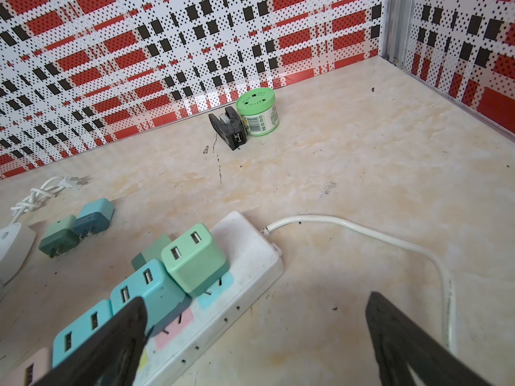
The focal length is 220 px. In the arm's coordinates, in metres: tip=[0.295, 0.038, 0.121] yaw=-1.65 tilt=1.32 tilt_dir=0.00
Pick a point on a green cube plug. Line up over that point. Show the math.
Green cube plug: pixel (193, 257)
Going straight down, the gripper lands at: (292, 369)
Gap right in the image ≈ -0.055 m
Gap up in the image ≈ 0.054 m
Image right, in the arm's axes = (cos(yaw), sin(yaw)) = (cos(-1.65), sin(-1.65)) = (-0.079, -0.997)
Image up, in the arm's axes = (-sin(yaw), cos(yaw)) = (0.997, -0.079)
Move = gap right · image right + gap up · image up = -0.055 · (-0.079, -0.997) + 0.054 · (0.997, -0.079) = (0.058, 0.051) m
Target = tip + move = (0.295, 0.038) + (0.058, 0.051) = (0.353, 0.089) m
Distance to move = √(0.058² + 0.051²) = 0.077 m
Lined up before the move (within 0.02 m)? 0.077 ≥ 0.02, so no
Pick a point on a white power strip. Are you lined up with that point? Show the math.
White power strip: pixel (171, 352)
Going straight down, the gripper lands at: (292, 369)
Gap right in the image ≈ -0.088 m
Gap up in the image ≈ 0.010 m
Image right, in the arm's axes = (cos(yaw), sin(yaw)) = (cos(-1.65), sin(-1.65)) = (-0.079, -0.997)
Image up, in the arm's axes = (-sin(yaw), cos(yaw)) = (0.997, -0.079)
Move = gap right · image right + gap up · image up = -0.088 · (-0.079, -0.997) + 0.010 · (0.997, -0.079) = (0.017, 0.087) m
Target = tip + move = (0.295, 0.038) + (0.017, 0.087) = (0.312, 0.125) m
Distance to move = √(0.017² + 0.087²) = 0.089 m
Lined up (within 0.02 m)? 0.089 ≥ 0.02, so no
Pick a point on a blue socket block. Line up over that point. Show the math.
Blue socket block: pixel (78, 331)
Going straight down, the gripper lands at: (292, 369)
Gap right in the image ≈ -0.136 m
Gap up in the image ≈ 0.014 m
Image right, in the arm's axes = (cos(yaw), sin(yaw)) = (cos(-1.65), sin(-1.65)) = (-0.079, -0.997)
Image up, in the arm's axes = (-sin(yaw), cos(yaw)) = (0.997, -0.079)
Move = gap right · image right + gap up · image up = -0.136 · (-0.079, -0.997) + 0.014 · (0.997, -0.079) = (0.025, 0.134) m
Target = tip + move = (0.295, 0.038) + (0.025, 0.134) = (0.320, 0.172) m
Distance to move = √(0.025² + 0.134²) = 0.136 m
Lined up before the move (within 0.02 m)? 0.136 ≥ 0.02, so no
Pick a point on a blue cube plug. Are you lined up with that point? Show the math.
Blue cube plug: pixel (94, 217)
Going straight down, the gripper lands at: (292, 369)
Gap right in the image ≈ -0.262 m
Gap up in the image ≈ 0.175 m
Image right, in the arm's axes = (cos(yaw), sin(yaw)) = (cos(-1.65), sin(-1.65)) = (-0.079, -0.997)
Image up, in the arm's axes = (-sin(yaw), cos(yaw)) = (0.997, -0.079)
Move = gap right · image right + gap up · image up = -0.262 · (-0.079, -0.997) + 0.175 · (0.997, -0.079) = (0.195, 0.247) m
Target = tip + move = (0.295, 0.038) + (0.195, 0.247) = (0.490, 0.285) m
Distance to move = √(0.195² + 0.247²) = 0.315 m
Lined up (within 0.02 m)? 0.315 ≥ 0.02, so no
